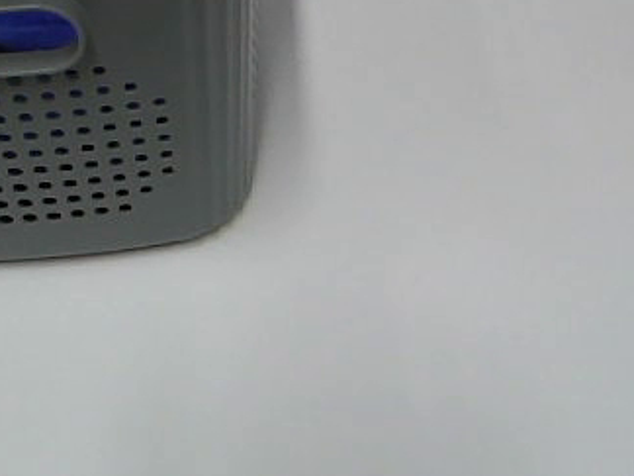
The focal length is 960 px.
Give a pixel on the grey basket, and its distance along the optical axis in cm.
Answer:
(24, 157), 37.9 cm

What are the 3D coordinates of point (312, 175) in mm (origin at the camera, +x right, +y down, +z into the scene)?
(-2, -31, 481)

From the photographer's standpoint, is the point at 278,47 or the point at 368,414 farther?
the point at 278,47

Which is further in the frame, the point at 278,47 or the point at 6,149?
the point at 278,47

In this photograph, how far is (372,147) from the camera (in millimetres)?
494

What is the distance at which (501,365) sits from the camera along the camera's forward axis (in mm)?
417

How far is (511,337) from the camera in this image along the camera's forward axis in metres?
0.426

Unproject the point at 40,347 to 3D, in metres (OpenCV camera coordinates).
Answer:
(-0.120, 0.048, 0.414)

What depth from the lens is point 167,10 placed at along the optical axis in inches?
13.11

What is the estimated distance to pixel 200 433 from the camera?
0.392 metres

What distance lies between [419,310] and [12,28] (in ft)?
0.687

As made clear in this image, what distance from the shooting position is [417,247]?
455 millimetres

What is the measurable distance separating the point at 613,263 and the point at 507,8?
7.23 inches

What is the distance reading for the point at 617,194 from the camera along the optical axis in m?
0.479

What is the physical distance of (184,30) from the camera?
13.52 inches

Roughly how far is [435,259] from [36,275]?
184mm

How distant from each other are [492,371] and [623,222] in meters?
0.109

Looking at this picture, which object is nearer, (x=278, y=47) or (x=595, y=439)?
(x=595, y=439)
